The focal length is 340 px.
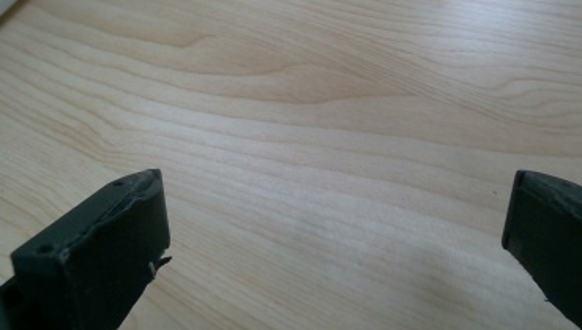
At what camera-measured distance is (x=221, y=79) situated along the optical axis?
0.17m

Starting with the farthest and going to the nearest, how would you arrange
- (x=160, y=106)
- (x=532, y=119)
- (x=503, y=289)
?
(x=160, y=106), (x=532, y=119), (x=503, y=289)

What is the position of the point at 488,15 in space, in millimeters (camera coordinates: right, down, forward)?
(100, -76, 168)

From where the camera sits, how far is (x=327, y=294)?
0.405ft

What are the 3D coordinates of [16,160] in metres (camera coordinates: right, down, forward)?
(-0.128, -0.002, 0.165)

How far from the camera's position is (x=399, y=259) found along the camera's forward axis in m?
0.12

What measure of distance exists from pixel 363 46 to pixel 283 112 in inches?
2.13

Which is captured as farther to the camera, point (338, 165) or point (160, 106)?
point (160, 106)

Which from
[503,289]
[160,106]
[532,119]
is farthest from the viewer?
[160,106]

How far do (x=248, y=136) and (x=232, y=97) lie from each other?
0.078ft

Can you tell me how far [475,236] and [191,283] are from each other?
10.8 cm

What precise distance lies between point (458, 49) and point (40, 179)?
0.20 meters

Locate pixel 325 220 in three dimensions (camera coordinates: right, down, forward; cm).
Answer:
(1.4, 2.2, 13.5)

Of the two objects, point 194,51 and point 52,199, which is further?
point 194,51

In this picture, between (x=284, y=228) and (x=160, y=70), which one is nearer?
(x=284, y=228)

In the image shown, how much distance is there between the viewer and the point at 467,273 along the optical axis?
0.12m

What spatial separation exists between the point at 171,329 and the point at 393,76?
0.14 m

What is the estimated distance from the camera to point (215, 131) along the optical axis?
6.22 inches

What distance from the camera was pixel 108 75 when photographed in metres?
0.18

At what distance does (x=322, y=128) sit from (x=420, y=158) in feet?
0.14

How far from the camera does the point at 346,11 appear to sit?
0.590ft

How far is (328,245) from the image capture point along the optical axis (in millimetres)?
130

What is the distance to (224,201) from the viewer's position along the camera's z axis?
5.64 inches
